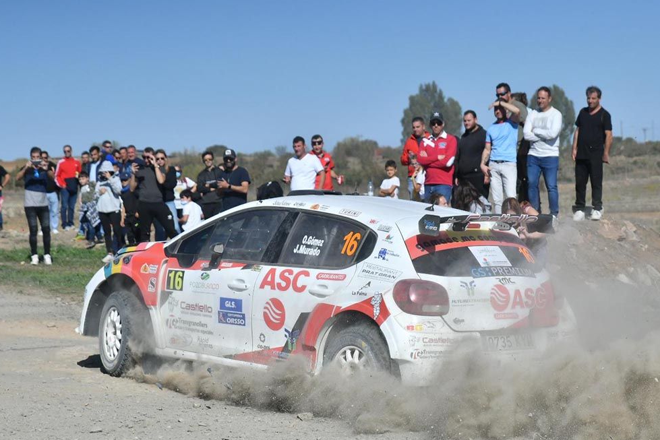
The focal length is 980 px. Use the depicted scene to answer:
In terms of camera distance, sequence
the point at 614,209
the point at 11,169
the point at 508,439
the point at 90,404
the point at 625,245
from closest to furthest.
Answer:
the point at 508,439
the point at 90,404
the point at 625,245
the point at 614,209
the point at 11,169

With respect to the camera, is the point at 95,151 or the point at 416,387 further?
the point at 95,151

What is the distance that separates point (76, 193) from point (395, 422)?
19.7 meters

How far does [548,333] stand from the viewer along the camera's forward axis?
24.4 feet

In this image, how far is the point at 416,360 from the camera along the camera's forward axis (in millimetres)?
6819

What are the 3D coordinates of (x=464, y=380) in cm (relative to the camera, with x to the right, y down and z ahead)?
(94, 112, 680)

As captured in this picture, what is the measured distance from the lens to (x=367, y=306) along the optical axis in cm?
712

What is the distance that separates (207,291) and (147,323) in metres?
0.88

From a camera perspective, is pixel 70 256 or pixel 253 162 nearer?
pixel 70 256

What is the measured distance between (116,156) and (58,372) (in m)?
11.8

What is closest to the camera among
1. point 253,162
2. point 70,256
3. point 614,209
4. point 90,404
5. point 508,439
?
point 508,439

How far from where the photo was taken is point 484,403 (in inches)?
261

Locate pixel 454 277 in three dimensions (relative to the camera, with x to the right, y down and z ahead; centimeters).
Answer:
(91, 42, 713)

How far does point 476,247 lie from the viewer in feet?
24.6

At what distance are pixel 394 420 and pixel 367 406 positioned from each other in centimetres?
28

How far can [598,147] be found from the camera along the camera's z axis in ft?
48.2

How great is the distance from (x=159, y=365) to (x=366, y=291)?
2.95 meters

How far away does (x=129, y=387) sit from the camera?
28.4 feet

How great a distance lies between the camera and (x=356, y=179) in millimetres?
43038

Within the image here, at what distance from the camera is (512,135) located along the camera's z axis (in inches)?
553

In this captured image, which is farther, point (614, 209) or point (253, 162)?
point (253, 162)

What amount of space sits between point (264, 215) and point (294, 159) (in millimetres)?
7637

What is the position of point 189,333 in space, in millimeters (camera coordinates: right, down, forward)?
(-1231, 995, 8604)
